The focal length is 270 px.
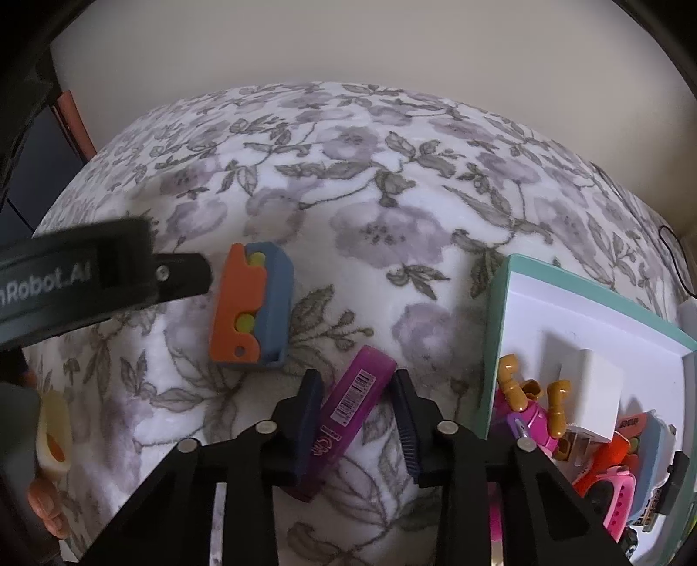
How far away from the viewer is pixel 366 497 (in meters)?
0.102

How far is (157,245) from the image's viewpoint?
17.4cm

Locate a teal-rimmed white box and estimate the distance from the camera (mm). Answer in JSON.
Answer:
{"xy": [495, 348], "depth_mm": 106}

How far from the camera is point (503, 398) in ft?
0.333

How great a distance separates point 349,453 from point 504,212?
0.637 feet

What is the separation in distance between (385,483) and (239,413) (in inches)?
3.14

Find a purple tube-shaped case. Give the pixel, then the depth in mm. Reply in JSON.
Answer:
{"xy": [346, 414], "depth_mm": 108}

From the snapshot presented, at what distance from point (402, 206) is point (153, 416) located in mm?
212

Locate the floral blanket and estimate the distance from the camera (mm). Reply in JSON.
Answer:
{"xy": [375, 209], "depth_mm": 174}

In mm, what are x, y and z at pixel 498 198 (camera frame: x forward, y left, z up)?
(180, -116, 87)

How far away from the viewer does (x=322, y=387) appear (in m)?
0.118

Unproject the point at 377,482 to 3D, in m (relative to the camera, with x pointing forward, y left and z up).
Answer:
(0.105, -0.011, -0.081)

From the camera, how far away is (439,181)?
18.8 centimetres

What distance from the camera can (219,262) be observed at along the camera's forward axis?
162mm

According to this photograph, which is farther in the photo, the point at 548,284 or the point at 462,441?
the point at 548,284

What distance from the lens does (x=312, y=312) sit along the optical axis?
0.144 meters

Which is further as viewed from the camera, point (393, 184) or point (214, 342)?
point (393, 184)

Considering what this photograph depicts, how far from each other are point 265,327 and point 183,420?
7.5 cm

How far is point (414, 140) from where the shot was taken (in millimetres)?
218

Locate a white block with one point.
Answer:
[588,396]
